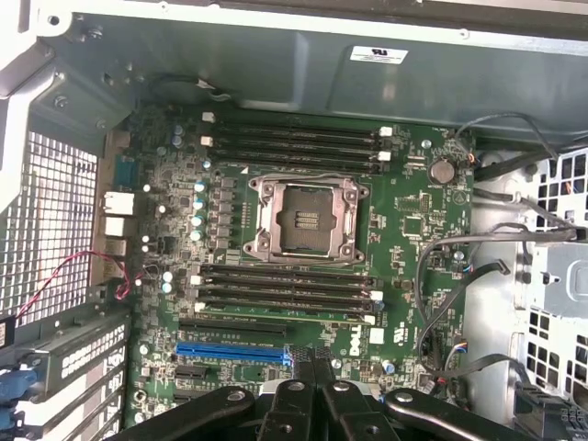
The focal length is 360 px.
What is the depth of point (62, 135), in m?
0.23
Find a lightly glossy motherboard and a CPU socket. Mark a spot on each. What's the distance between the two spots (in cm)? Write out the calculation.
Lightly glossy motherboard: at (287, 224), depth ≈ 31.1 cm
CPU socket: at (307, 213), depth ≈ 31.2 cm
Difference in the image plane ≈ 2.0 cm
Depth difference = 31.2 - 31.1 = 0.1 cm
Distance = √(difference in the image plane² + depth difference²) = √(2.0² + 0.1²) = 2.0 cm
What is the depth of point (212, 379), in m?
0.31
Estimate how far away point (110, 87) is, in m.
0.23
